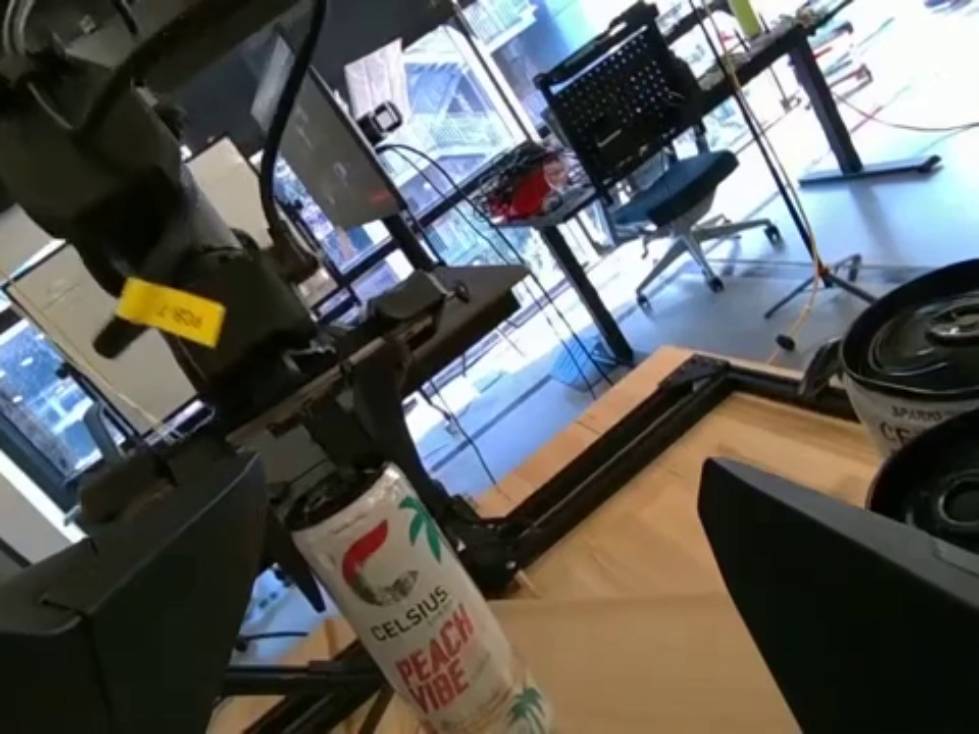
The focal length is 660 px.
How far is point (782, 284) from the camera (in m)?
2.537
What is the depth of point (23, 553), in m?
2.968
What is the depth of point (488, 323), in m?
1.093
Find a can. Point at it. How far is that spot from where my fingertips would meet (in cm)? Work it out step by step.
Where the fingertips would meet: at (501, 478), depth ≈ 10.9 cm
Can: at (368, 537), depth ≈ 27.4 cm
Forward = object depth − fingertip depth = 27.4 − 10.9 = 16.5 cm
Right of the fingertips ≈ -3.9 cm
Down from the fingertips ≈ 5.2 cm
Total distance = √(forward² + right² + down²) = √(16.5² + (-3.9)² + 5.2²) = 17.7 cm
